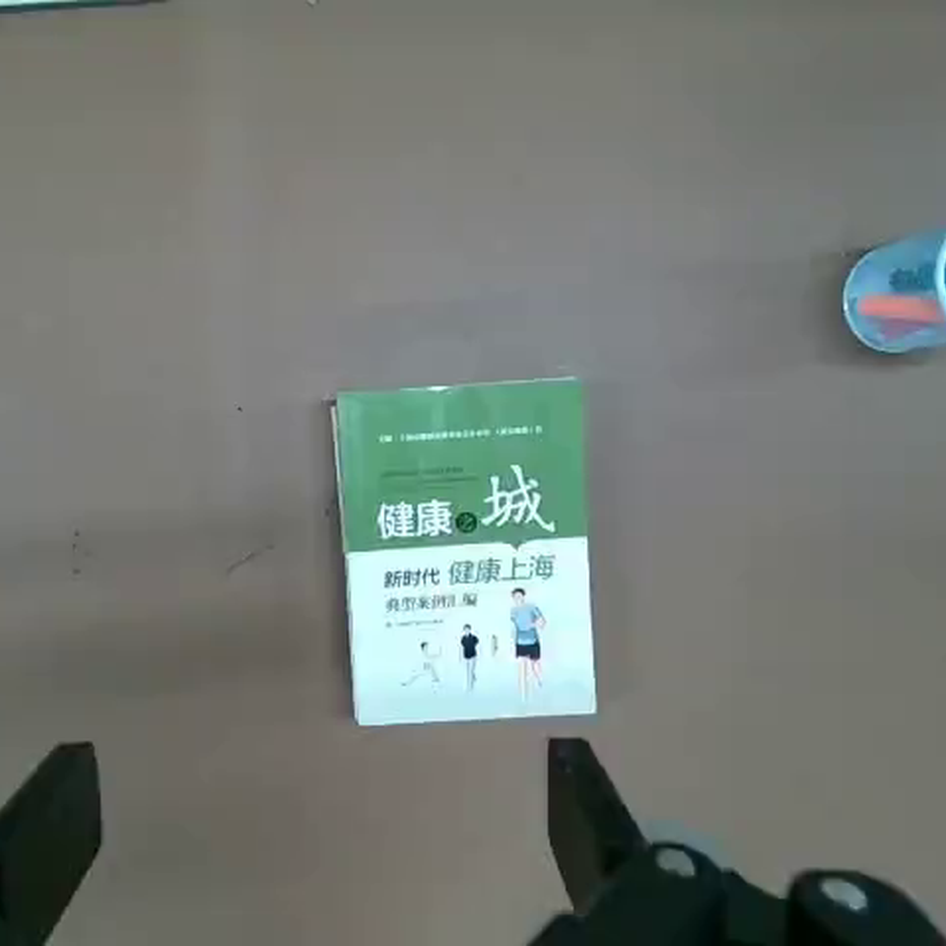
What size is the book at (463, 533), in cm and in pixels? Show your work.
Physical size ≈ 23.9 cm
Endpoints: (456, 386), (473, 719)
Size in the image = √((473 − 456)² + (719 − 386)²) = 333 px
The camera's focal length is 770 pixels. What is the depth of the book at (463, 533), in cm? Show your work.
Distance from the camera = focal length × physical size ÷ size in the image = 770 × 23.9 ÷ 333 = 55.3 cm
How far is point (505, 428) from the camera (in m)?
0.54
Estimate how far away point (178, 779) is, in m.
0.59
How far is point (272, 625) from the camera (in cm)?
58.4
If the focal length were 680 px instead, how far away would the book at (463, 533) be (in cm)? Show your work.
Distance from the camera = focal length × physical size ÷ size in the image = 680 × 23.9 ÷ 333 = 48.8 cm
